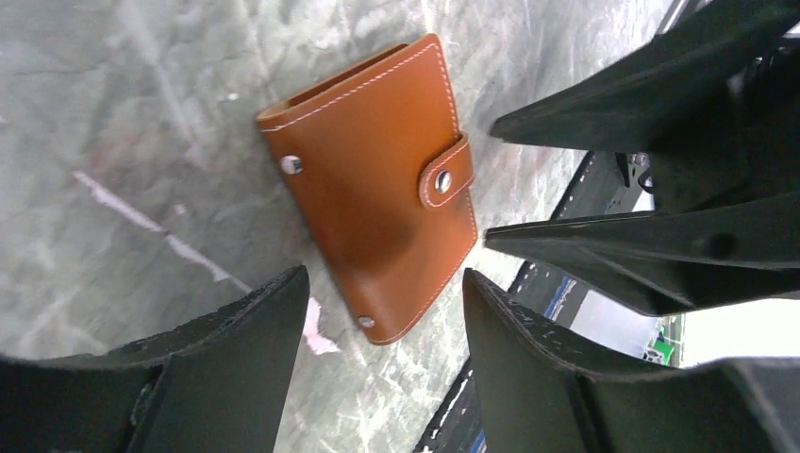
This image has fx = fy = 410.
Tell me how far the end effector's fingertips are from the brown cover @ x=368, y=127. In centimetres, please. Number only.
5.3

